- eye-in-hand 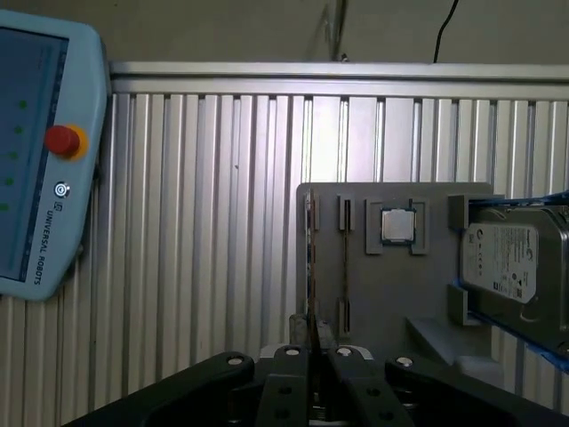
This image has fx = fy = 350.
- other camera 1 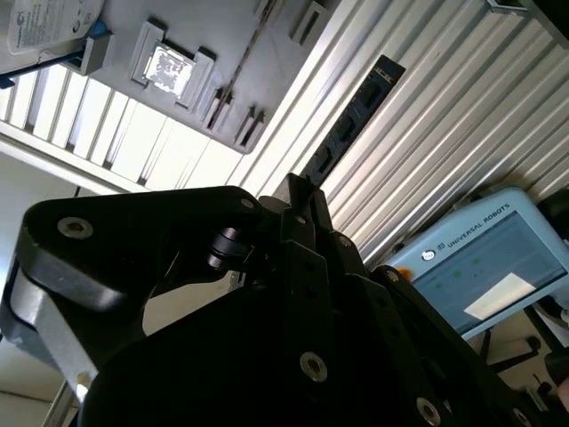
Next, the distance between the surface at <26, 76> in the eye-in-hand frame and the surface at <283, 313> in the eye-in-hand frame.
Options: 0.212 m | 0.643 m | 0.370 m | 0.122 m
0.370 m
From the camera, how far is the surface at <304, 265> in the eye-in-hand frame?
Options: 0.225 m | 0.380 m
0.380 m
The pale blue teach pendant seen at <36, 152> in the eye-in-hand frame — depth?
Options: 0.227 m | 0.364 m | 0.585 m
0.364 m
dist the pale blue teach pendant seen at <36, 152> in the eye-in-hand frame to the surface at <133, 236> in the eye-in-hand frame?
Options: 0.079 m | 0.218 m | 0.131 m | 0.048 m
0.131 m
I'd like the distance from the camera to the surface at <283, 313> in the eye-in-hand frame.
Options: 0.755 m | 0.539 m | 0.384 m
0.384 m
